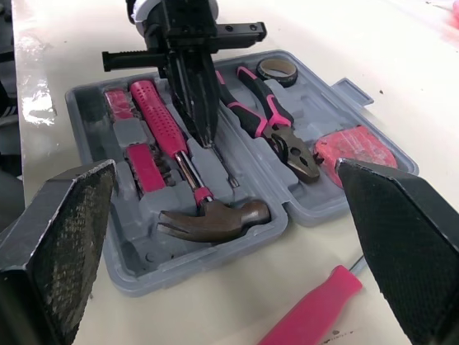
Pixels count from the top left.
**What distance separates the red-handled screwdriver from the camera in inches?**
7.0 inches.

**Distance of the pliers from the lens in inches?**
10.1 inches.

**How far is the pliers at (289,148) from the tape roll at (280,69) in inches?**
4.6 inches.

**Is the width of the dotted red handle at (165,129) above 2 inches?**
Nope.

